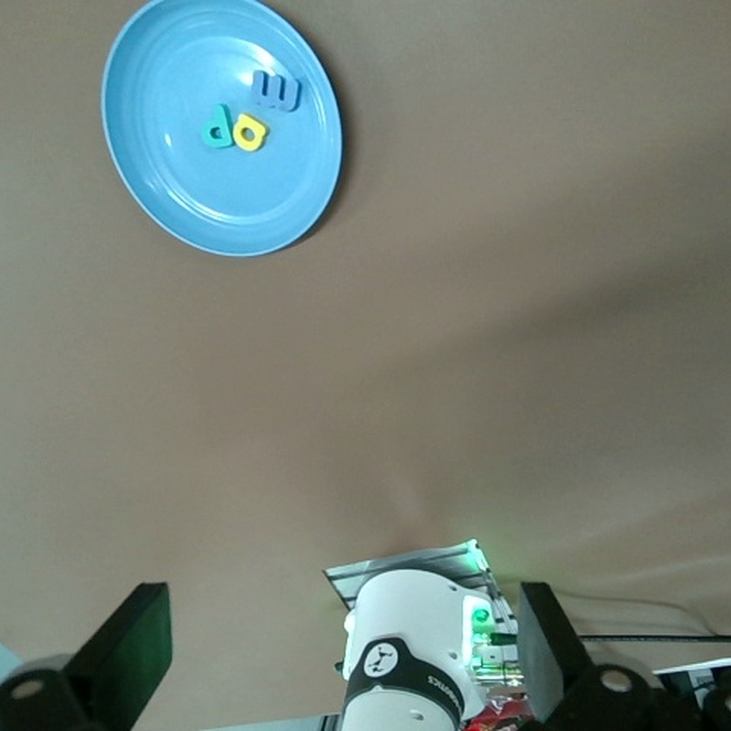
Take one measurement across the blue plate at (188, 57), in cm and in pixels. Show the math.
True size: about 19.6 cm
Edges: (104, 127), (340, 127)
Apparent size = 340 - 104 = 236 px
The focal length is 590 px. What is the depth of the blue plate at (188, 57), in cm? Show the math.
Depth = focal length * true size / apparent size = 590 * 19.6 / 236 = 49.0 cm
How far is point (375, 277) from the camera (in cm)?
52.6
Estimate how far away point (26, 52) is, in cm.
48.1
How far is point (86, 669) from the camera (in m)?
0.11
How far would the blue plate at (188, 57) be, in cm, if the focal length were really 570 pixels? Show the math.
Depth = focal length * true size / apparent size = 570 * 19.6 / 236 = 47.3 cm
